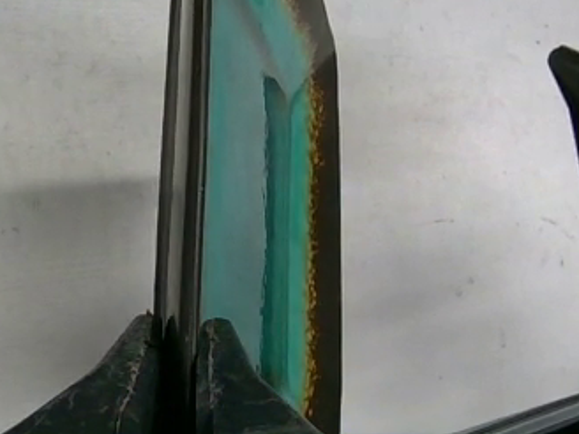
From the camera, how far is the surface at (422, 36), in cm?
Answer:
58.0 centimeters
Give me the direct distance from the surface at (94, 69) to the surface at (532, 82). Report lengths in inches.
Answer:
15.0 inches
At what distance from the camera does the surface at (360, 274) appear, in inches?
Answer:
19.8 inches
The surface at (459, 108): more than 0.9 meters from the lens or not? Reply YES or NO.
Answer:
NO
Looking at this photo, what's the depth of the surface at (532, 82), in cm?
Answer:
62.8 centimeters
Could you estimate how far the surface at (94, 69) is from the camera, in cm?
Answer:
44.1 centimeters
